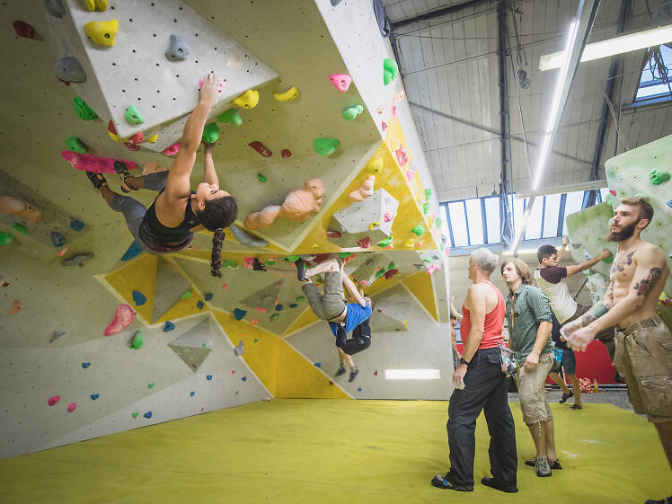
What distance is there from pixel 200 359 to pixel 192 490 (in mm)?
3071

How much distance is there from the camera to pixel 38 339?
3.12 metres

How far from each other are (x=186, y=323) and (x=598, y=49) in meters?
5.24

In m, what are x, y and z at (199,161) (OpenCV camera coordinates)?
(-1.01, -0.67, 2.65)

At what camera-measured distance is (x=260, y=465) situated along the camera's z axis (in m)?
2.55

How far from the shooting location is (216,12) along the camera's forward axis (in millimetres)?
1706

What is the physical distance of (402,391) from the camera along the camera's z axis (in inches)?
248

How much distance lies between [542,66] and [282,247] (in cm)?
301

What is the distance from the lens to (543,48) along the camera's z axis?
5821 mm

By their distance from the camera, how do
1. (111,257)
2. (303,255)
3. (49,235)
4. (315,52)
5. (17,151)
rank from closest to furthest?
(315,52)
(17,151)
(49,235)
(111,257)
(303,255)

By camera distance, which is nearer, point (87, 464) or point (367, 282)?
point (87, 464)

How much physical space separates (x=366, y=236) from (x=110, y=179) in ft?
7.37

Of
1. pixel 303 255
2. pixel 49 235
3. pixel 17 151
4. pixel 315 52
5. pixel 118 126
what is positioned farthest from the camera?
pixel 303 255

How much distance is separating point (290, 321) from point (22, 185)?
4667 mm

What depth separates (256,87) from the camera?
77.6 inches

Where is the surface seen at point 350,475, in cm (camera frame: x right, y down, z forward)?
(9, 142, 227)

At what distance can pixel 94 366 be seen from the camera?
11.8 ft

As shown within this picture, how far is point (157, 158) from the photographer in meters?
2.54

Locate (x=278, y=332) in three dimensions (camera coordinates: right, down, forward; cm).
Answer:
(-110, 156, 686)

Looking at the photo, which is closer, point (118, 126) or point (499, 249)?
point (118, 126)

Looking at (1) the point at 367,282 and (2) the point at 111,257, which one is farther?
(1) the point at 367,282

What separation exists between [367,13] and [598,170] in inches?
306

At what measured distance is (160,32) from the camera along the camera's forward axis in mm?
1616
